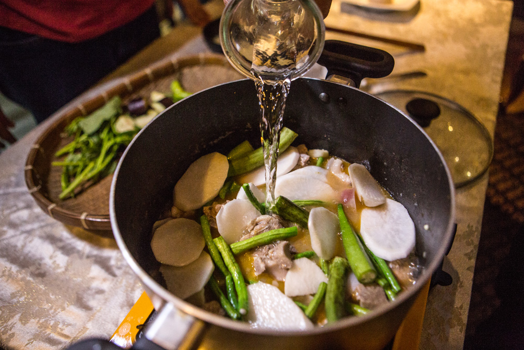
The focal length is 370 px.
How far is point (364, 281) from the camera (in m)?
0.317
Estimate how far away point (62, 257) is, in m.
0.393
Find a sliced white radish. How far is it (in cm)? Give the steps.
Pixel: (274, 309)
Endpoints: (248, 295), (312, 327)
Size in the image = sqrt((312 - 248)**2 + (327 - 295)**2) = 72 px
Actual size ~ 5.8 cm
Depth = focal length * actual size / size in the image = 370 * 5.8 / 72 = 29.8 cm
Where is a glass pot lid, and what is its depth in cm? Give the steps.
Pixel: (448, 131)
Endpoints: (397, 89), (488, 167)
Size in the image = sqrt((488 - 397)**2 + (167 - 89)**2) = 120 px
Actual size ~ 14.3 cm
Depth = focal length * actual size / size in the image = 370 * 14.3 / 120 = 44.1 cm
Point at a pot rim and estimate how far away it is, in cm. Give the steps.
Pixel: (271, 332)
Endpoints: (127, 261), (447, 248)
Size in the image = sqrt((447 - 127)**2 + (261 - 248)**2) = 320 px
Actual size ~ 19.0 cm
Depth = focal length * actual size / size in the image = 370 * 19.0 / 320 = 22.0 cm
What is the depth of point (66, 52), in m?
0.617
